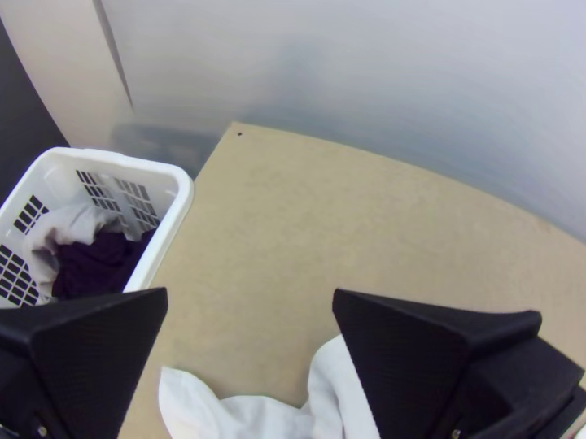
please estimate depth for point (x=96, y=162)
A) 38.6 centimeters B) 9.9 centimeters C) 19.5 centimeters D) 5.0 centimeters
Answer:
A
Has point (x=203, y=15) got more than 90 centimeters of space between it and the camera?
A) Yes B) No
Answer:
B
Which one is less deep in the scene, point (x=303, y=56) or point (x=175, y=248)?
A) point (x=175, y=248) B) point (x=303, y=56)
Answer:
A
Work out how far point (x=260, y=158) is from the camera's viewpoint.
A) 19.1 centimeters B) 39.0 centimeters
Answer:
B
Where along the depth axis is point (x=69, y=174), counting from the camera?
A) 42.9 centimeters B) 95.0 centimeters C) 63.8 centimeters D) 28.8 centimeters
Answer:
A
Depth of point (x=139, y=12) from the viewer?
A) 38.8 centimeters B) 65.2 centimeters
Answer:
A
